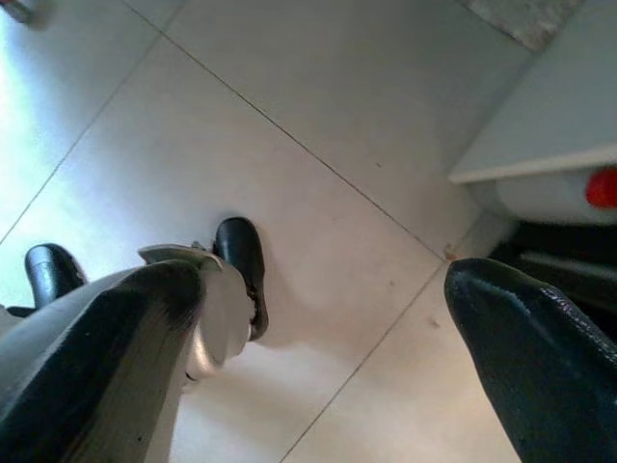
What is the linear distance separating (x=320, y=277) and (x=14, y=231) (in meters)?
0.499

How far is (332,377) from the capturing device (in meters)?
0.650

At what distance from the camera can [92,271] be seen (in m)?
0.624

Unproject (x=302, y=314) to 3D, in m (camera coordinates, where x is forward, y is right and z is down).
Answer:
(0.639, -0.011, 0.142)

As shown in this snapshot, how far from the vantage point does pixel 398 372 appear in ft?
2.140

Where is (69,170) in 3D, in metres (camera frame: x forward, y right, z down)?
(0.610, -0.378, -0.092)

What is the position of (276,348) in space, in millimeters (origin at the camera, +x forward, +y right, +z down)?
(643, -54, 199)

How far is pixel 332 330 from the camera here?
2.107 feet

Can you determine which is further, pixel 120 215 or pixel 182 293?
pixel 120 215

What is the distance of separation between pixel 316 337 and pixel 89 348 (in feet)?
1.981

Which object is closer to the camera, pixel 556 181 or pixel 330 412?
pixel 556 181

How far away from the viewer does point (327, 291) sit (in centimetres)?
63.6

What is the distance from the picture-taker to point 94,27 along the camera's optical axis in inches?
23.14

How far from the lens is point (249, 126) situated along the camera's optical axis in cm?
60.7

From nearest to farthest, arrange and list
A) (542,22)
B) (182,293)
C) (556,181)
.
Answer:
(182,293) → (556,181) → (542,22)

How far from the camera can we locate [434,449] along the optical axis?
67.0cm

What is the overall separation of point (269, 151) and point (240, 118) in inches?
2.70

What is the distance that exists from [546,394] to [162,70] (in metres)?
0.653

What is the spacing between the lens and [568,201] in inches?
16.52

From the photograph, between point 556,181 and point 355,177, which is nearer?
point 556,181

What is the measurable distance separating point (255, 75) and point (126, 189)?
10.65 inches

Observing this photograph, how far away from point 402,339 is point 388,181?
26.1 centimetres

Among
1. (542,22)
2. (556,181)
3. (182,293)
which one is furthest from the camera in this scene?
(542,22)
